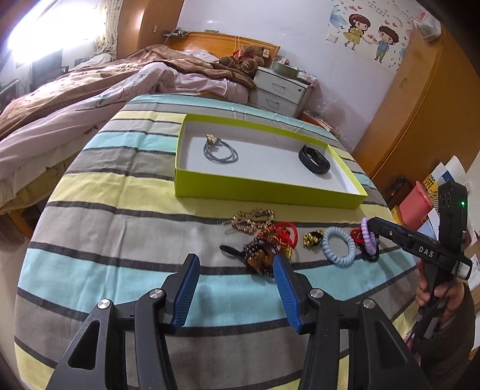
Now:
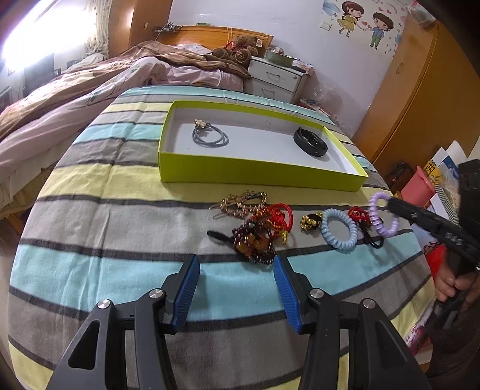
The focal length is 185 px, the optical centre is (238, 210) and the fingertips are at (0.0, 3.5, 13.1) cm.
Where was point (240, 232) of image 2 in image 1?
[251, 248]
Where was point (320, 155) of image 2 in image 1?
[323, 172]
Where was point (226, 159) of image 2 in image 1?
[237, 178]
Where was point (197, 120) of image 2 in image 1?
[208, 135]
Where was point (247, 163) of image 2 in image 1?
[256, 182]
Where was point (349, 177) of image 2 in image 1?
[350, 196]
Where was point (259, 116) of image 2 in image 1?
[267, 133]
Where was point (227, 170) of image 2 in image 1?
[238, 188]
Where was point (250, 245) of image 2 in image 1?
[260, 260]
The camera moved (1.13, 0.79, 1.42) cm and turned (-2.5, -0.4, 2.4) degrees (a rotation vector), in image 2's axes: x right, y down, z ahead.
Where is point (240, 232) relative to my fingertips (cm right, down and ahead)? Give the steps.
Same point in image 1: (251, 248)
Lens distortion: small
Without the rotation = (251, 248) rotated by (2.5, 0.4, -2.4) degrees = (254, 239)
Disparity in x = 254 − 240 = 14 px
Pixels from centre = 254 − 238 = 16 px
Depth = (focal length × move right − pixels from centre × move ahead) / disparity = (185 × 1.13 − 16 × 1.42) / 14 = (209.05 − 22.72) / 14 = 186.33 / 14 = 13.3 cm
Right of the camera = (x − centre x) × depth / focal length = (240 − 238) × 13.3 / 185 = 0.1 cm
Down from the camera = (y − centre y) × depth / focal length = (232 − 210) × 13.3 / 185 = 1.6 cm
Offset = (right, down, depth) − fingertips = (0.1, 1.6, 13.3) − (0.0, 3.5, 13.1) = (0.1, -1.9, 0.2) cm
Is that point where the fingertips would close? maybe
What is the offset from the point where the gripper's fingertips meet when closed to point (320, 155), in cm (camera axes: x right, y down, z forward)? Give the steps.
Same point in image 1: (323, 172)
Lens distortion: too large to triangulate
Estimated depth ≈ 27.6 cm
Right of the camera ≈ 13.8 cm
Down from the camera ≈ -9.1 cm
Offset = (right, down, depth) − fingertips = (13.8, -9.1, 27.6) − (0.0, 3.5, 13.1) = (13.8, -12.6, 14.5) cm
Is that point where the fingertips would close? no
